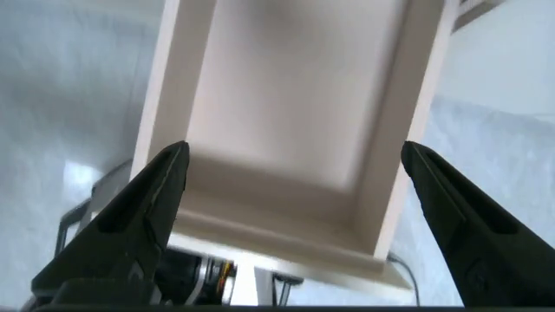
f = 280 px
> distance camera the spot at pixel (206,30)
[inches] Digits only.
18.5
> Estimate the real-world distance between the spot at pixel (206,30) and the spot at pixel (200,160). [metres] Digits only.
0.222
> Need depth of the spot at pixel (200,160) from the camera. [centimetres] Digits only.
51.1
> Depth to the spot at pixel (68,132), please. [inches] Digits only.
33.6
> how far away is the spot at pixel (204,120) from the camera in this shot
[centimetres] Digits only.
50.3
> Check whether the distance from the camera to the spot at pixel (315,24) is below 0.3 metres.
nope
